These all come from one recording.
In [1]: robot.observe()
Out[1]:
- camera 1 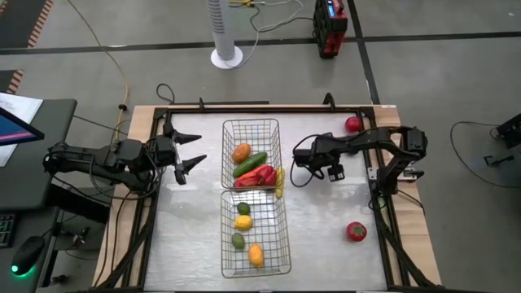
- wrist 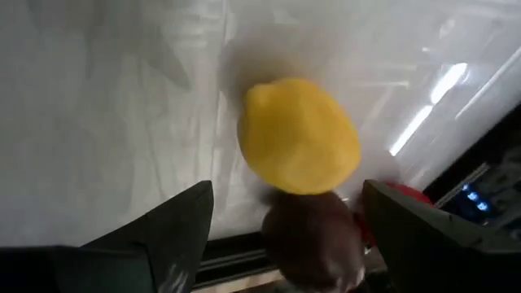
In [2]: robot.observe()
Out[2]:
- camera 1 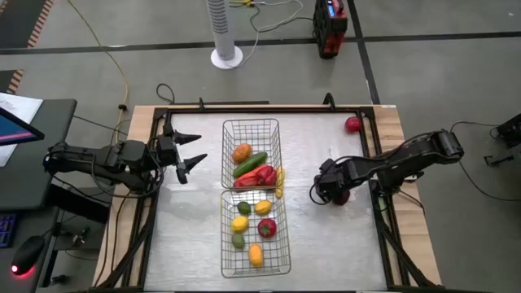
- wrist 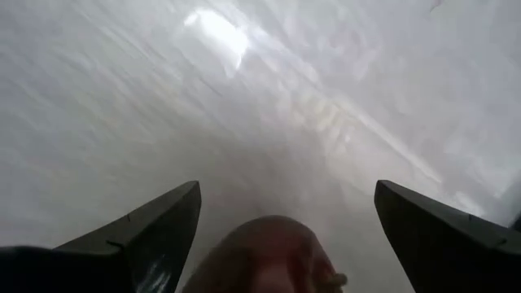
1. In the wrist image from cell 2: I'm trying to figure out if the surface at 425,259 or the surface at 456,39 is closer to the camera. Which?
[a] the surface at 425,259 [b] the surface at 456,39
a
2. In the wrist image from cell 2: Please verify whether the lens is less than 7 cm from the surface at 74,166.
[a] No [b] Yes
a
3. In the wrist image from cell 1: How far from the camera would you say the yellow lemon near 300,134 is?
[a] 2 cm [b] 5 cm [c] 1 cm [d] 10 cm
d
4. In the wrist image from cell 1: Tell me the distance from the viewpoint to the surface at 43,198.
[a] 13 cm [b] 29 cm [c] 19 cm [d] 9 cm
a
